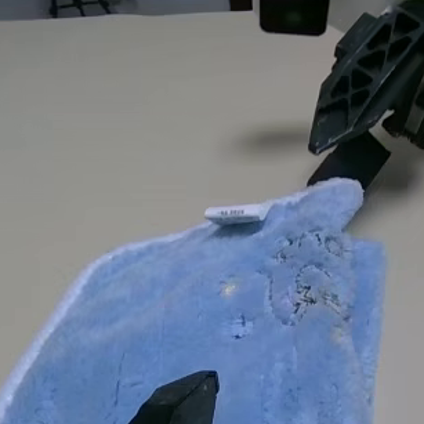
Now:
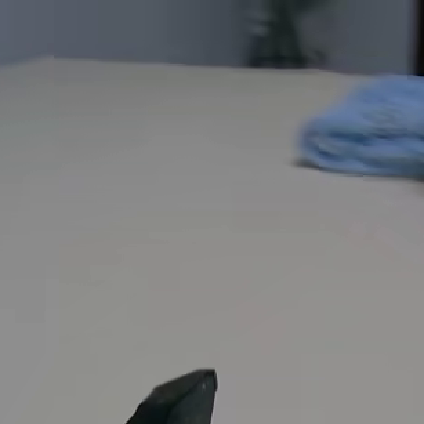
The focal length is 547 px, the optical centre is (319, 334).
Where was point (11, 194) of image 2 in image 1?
out of view
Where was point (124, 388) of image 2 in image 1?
out of view
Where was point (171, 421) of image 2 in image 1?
on the gripper
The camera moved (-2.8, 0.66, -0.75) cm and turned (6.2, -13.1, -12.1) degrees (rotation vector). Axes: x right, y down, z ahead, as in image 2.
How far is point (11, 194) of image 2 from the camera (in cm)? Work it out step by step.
Match in image 1: out of view, so can't triangulate
Depth ≈ 44.2 cm
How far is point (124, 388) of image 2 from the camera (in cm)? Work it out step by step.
Match in image 1: out of view, so can't triangulate
Depth ≈ 24.9 cm
